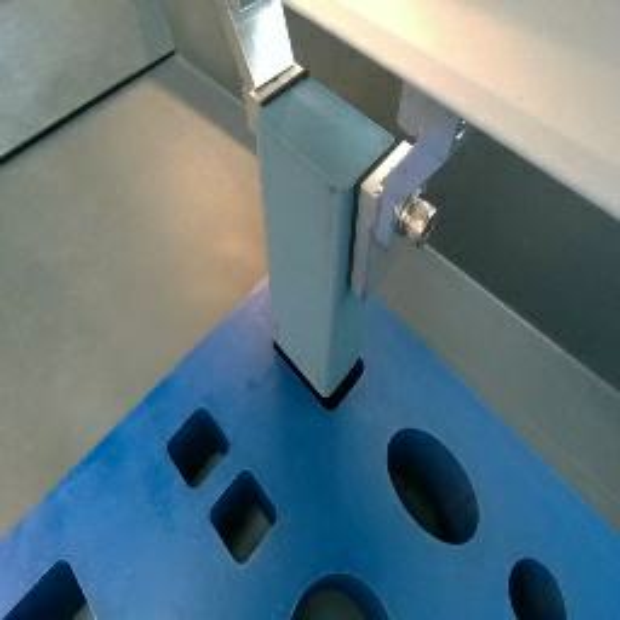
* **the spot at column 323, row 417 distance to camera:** 184 mm.
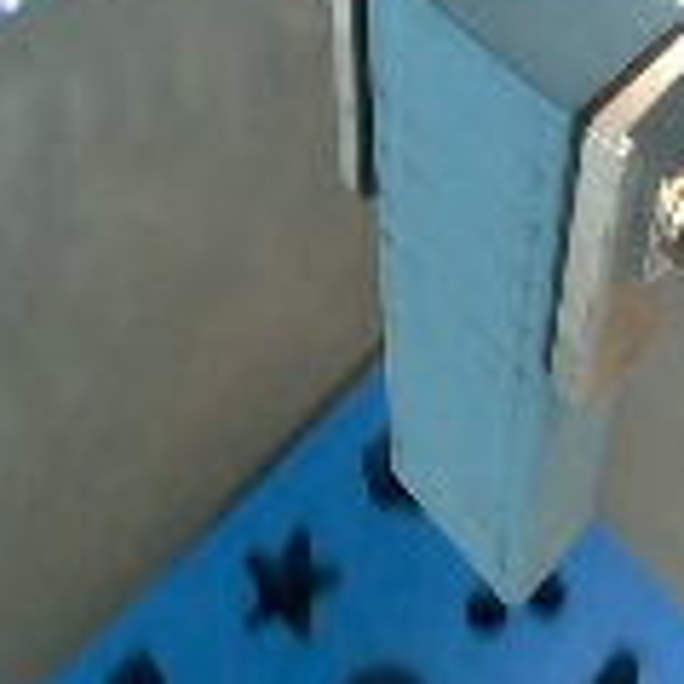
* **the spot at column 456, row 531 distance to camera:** 189 mm.
